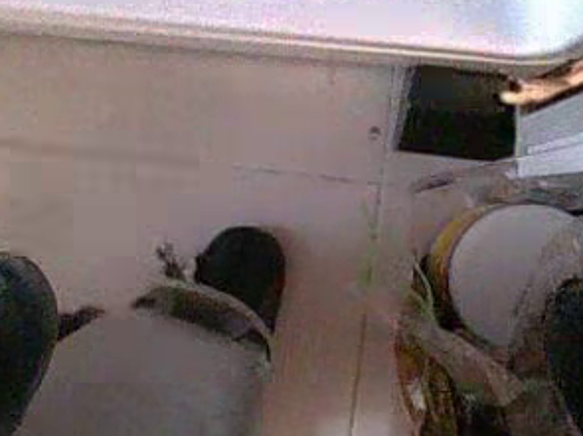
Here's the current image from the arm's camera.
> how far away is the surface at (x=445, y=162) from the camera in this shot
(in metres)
In this image, the depth of the surface at (x=445, y=162) is roughly 0.614 meters.
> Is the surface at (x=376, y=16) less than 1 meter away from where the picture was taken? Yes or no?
yes
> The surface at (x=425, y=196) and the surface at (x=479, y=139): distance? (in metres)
Measured in 3D, the distance from the surface at (x=425, y=196) to the surface at (x=479, y=139) is 0.059 meters.
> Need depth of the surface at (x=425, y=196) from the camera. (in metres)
The camera is separated from the surface at (x=425, y=196) by 0.626 meters.
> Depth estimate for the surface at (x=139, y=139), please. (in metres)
The surface at (x=139, y=139) has a depth from the camera of 0.624 meters.
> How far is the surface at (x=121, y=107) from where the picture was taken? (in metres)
The distance from the camera to the surface at (x=121, y=107) is 0.620 meters.
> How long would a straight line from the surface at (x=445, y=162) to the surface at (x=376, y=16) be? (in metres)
The segment joining the surface at (x=445, y=162) and the surface at (x=376, y=16) has a length of 0.141 meters.
